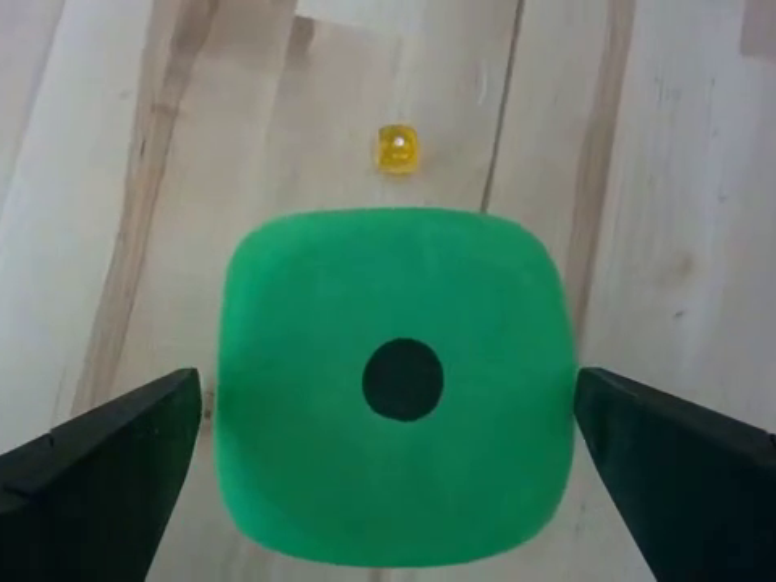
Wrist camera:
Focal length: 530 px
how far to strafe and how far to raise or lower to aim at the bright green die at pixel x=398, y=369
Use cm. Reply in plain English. The horizontal and vertical correction to target the bright green die at pixel x=398, y=369 is 0.1 centimeters to the right and 0.3 centimeters up.
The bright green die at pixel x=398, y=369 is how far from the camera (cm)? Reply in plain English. Seen from the camera, the bright green die at pixel x=398, y=369 lies at a depth of 11.1 centimeters.
